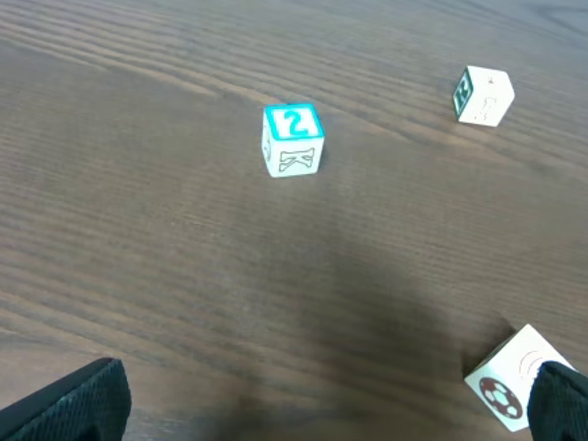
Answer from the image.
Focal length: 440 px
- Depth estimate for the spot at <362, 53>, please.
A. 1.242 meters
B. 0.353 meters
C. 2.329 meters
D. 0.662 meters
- B
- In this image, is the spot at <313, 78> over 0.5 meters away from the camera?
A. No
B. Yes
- A
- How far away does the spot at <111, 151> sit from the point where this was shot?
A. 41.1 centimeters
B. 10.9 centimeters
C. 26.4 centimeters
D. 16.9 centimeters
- C
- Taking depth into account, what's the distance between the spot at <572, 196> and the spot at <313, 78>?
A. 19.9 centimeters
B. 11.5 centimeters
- A
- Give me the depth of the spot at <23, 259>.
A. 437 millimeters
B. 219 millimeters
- B
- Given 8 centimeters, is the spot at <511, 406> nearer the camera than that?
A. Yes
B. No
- B
